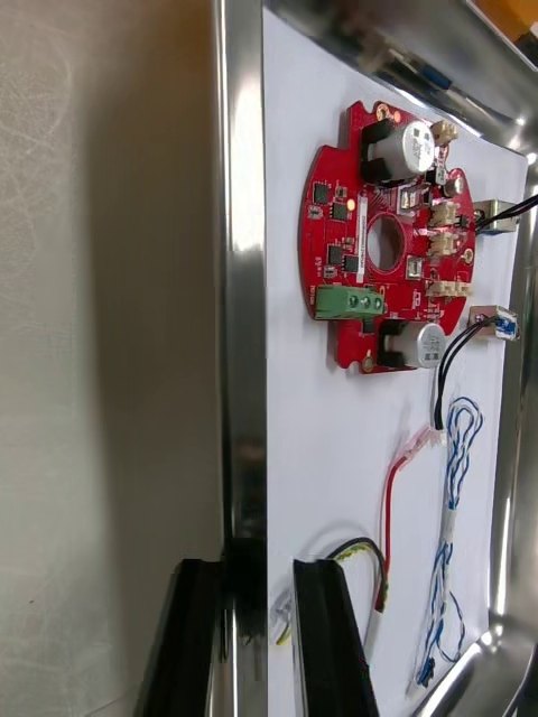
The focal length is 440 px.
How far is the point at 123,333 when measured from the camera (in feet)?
0.415

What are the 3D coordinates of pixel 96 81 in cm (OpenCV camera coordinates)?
(-4.2, -7.2, 11.4)

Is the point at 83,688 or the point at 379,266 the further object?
the point at 379,266

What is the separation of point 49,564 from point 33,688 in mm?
37

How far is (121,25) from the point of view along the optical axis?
11.5 cm

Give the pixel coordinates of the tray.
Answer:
(241,280)

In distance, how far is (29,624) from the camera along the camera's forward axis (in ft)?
0.397

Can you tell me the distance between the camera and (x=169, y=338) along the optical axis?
135 millimetres

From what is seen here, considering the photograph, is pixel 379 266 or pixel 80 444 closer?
pixel 80 444

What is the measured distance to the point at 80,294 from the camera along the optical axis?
11.8cm

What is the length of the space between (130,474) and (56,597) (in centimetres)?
3.9

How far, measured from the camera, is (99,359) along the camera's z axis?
123mm

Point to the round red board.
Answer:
[346, 269]

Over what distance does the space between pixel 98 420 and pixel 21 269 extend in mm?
45

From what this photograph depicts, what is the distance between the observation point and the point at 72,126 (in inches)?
4.39

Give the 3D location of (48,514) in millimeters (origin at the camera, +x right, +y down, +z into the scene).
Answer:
(-58, 43, 120)

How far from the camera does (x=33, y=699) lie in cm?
12.4

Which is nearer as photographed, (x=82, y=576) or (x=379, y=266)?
(x=82, y=576)

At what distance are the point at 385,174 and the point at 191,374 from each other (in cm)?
9.9
